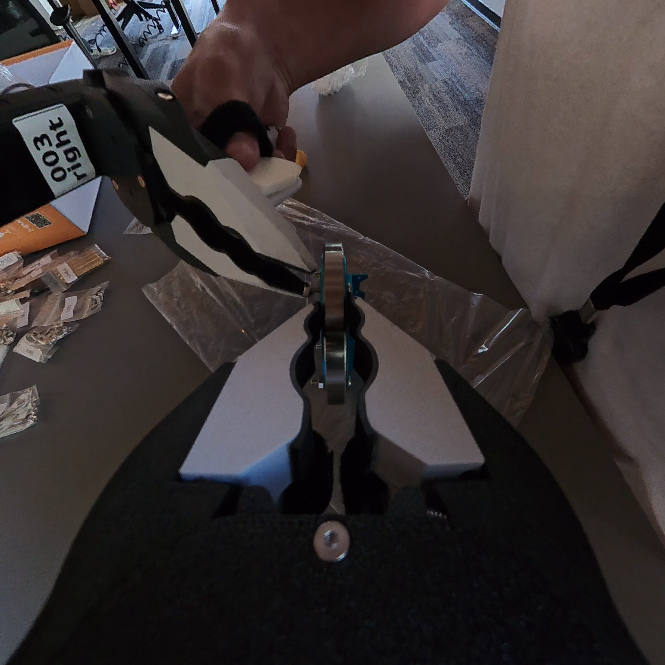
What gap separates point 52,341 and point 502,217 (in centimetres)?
39.0

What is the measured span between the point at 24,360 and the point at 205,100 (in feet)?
0.892

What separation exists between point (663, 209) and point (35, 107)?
0.285 m

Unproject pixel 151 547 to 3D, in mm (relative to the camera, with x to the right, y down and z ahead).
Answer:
(-31, 37, 53)

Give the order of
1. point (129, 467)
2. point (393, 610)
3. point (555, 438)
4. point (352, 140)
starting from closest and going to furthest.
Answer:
point (393, 610)
point (129, 467)
point (555, 438)
point (352, 140)

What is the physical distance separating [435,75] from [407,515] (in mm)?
2555

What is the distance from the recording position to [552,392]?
0.185 metres

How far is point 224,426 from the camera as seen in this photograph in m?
0.074

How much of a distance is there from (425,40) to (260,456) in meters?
3.074

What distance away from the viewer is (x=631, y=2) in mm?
109

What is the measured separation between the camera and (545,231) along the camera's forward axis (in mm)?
182

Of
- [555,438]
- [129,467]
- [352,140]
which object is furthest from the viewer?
[352,140]

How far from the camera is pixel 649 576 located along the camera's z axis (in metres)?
0.139

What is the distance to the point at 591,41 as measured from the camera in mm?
126

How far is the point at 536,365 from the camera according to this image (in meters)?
0.195

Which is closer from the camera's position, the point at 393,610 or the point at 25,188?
the point at 393,610

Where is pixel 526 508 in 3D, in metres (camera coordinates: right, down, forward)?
(0.037, 0.034, 0.057)

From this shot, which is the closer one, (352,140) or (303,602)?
(303,602)

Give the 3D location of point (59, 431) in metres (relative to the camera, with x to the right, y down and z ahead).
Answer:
(-0.204, 0.074, 0.230)

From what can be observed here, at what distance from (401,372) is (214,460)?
0.055 m

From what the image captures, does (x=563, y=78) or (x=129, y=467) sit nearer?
(x=129, y=467)

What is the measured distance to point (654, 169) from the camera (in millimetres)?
118

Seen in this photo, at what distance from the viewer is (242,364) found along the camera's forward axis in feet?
0.309
